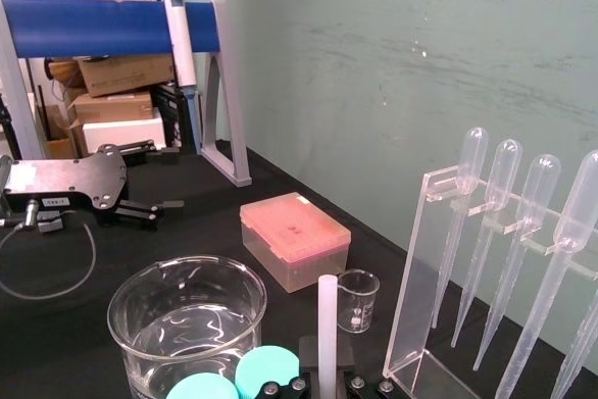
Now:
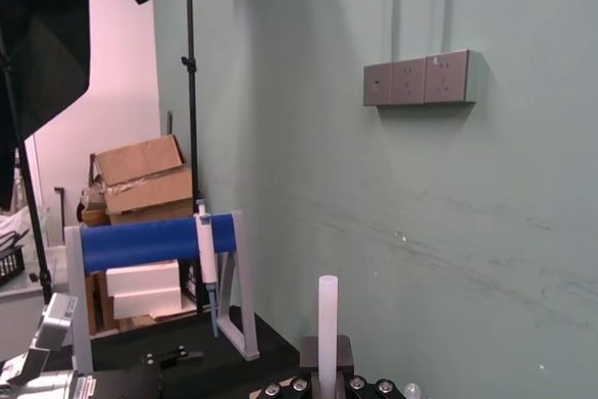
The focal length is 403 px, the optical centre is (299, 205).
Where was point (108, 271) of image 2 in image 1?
[85, 125]
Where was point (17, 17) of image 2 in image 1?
out of view
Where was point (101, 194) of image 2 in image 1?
hidden
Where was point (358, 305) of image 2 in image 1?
[362, 144]
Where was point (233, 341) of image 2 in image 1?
[220, 168]
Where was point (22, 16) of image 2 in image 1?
out of view
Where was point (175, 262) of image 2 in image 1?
[158, 117]
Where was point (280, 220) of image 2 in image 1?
[273, 57]
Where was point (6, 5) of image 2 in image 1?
out of view
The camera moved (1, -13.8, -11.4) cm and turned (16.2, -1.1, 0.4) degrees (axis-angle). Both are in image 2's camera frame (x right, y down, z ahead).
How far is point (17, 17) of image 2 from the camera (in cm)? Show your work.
Match in image 1: out of view, so can't triangulate
Depth by eye ~ 106.4 cm
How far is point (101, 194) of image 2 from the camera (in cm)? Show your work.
Match in image 1: hidden, so can't triangulate
Depth by eye ~ 197.3 cm
